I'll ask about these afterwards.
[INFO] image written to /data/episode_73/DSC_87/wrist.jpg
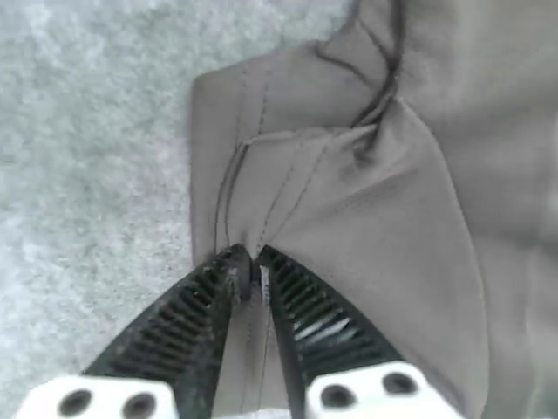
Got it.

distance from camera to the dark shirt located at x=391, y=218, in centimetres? 12.2
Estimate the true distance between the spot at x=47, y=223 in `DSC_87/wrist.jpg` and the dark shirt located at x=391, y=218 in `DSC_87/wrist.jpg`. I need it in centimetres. 10.6
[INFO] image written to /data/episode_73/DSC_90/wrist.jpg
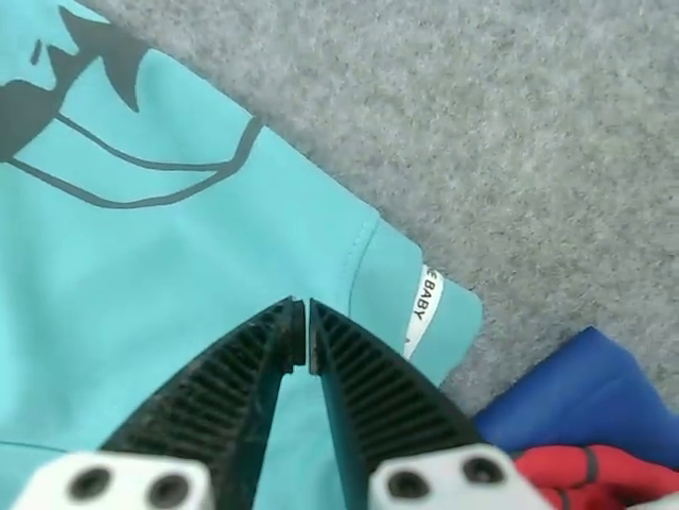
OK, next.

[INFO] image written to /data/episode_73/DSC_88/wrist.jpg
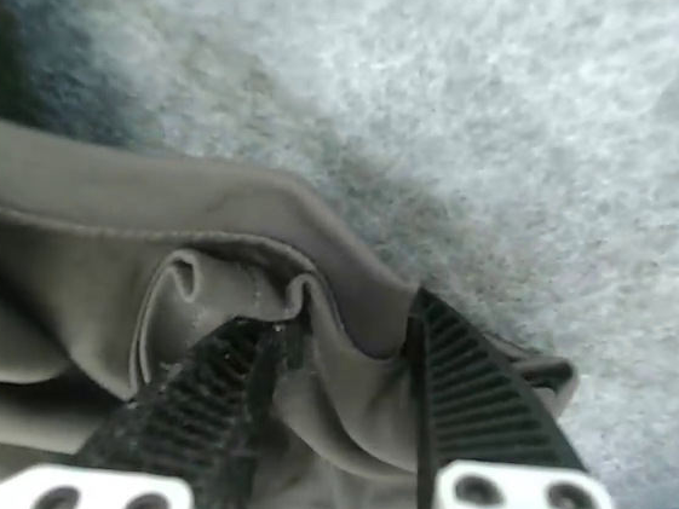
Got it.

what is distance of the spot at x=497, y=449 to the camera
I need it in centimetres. 8.6
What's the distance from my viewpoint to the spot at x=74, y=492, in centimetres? 7.5
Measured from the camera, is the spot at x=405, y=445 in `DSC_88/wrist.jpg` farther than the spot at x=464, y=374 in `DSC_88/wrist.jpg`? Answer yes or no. Yes.
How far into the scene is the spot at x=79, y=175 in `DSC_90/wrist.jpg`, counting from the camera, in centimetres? 15.5
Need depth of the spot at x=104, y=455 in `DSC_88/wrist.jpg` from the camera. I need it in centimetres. 8.3
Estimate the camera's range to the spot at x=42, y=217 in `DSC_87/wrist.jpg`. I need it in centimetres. 12.2
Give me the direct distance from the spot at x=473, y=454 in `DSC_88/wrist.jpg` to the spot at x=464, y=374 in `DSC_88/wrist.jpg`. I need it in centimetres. 1.8
